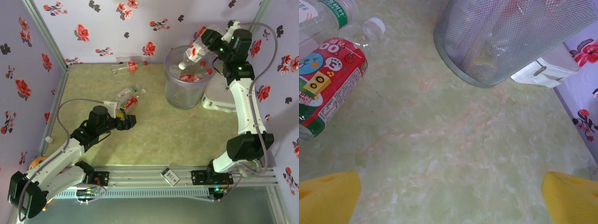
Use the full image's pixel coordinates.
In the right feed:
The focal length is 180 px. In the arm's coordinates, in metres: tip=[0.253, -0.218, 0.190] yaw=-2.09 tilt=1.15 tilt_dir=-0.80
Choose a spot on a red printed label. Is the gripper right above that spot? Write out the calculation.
Red printed label: pixel (329, 86)
Going straight down, the gripper lands at: (376, 200)
Error right in the picture ≈ -0.083 m
Error up in the picture ≈ 0.100 m
Picture right, in the arm's axes = (cos(yaw), sin(yaw)) = (cos(-2.09), sin(-2.09)) = (-0.496, -0.868)
Picture up, in the arm's axes = (-sin(yaw), cos(yaw)) = (0.868, -0.496)
Move = error right * picture right + error up * picture up = -0.083 * (-0.496, -0.868) + 0.100 * (0.868, -0.496) = (0.128, 0.022) m
Goal = tip + move = (0.253, -0.218) + (0.128, 0.022) = (0.381, -0.196) m
Distance to move = sqrt(0.128^2 + 0.022^2) = 0.130 m
Lined up (within 0.02 m)? 0.130 >= 0.02, so no
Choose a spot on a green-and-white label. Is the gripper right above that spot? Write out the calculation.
Green-and-white label: pixel (338, 13)
Going straight down, the gripper lands at: (376, 200)
Error right in the picture ≈ -0.113 m
Error up in the picture ≈ 0.228 m
Picture right, in the arm's axes = (cos(yaw), sin(yaw)) = (cos(-2.09), sin(-2.09)) = (-0.496, -0.868)
Picture up, in the arm's axes = (-sin(yaw), cos(yaw)) = (0.868, -0.496)
Move = error right * picture right + error up * picture up = -0.113 * (-0.496, -0.868) + 0.228 * (0.868, -0.496) = (0.254, -0.015) m
Goal = tip + move = (0.253, -0.218) + (0.254, -0.015) = (0.507, -0.233) m
Distance to move = sqrt(0.254^2 + (-0.015)^2) = 0.254 m
Lined up (within 0.02 m)? 0.254 >= 0.02, so no
